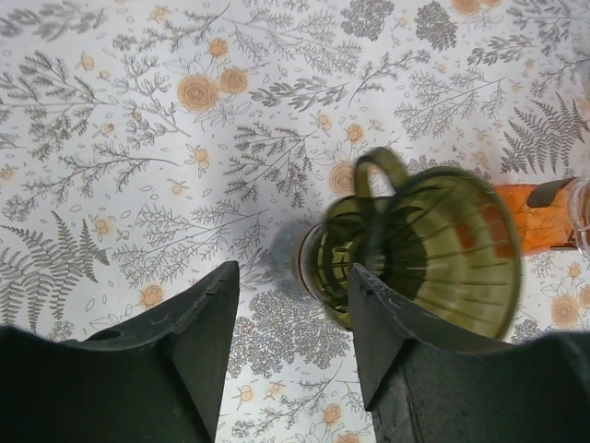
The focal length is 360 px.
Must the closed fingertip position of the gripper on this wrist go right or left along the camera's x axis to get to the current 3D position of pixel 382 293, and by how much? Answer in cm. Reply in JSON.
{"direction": "right", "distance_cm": 2.7}

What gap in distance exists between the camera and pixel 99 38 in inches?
13.95

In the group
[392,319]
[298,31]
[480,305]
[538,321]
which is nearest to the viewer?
[392,319]

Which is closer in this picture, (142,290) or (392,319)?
(392,319)

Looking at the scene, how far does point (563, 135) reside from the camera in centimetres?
46.8

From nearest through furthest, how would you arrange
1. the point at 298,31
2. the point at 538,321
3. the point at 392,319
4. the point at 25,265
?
the point at 392,319
the point at 25,265
the point at 298,31
the point at 538,321

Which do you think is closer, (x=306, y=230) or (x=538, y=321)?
(x=306, y=230)

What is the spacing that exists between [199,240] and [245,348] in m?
0.118

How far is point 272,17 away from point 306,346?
0.358 metres

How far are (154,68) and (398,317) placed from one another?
0.372 m

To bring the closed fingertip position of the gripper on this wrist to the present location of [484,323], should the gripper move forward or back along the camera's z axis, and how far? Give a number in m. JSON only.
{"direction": "forward", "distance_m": 0.058}

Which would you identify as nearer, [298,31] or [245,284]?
[245,284]

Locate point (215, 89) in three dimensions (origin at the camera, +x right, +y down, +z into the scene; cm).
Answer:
(-8.5, -14.1, 37.5)

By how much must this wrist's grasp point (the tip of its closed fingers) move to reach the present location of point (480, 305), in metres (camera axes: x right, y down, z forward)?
(0.110, 0.028, 0.060)

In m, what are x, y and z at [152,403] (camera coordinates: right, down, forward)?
(-0.025, 0.031, 0.062)

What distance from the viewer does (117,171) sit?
34.9 centimetres

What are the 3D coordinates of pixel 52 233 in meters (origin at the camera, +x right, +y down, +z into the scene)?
(-0.228, 0.008, 0.332)

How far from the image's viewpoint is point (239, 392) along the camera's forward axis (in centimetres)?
35.7

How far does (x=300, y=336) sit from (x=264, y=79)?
0.905 ft

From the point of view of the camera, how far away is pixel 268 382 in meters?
0.364

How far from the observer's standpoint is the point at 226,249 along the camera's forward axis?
365 millimetres

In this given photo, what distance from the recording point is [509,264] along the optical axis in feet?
0.648

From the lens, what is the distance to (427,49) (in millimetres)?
434

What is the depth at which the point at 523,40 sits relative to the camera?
1.529 feet

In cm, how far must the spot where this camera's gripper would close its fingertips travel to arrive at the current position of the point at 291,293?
23.2

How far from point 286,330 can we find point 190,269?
0.116 m

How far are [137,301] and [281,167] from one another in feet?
0.643
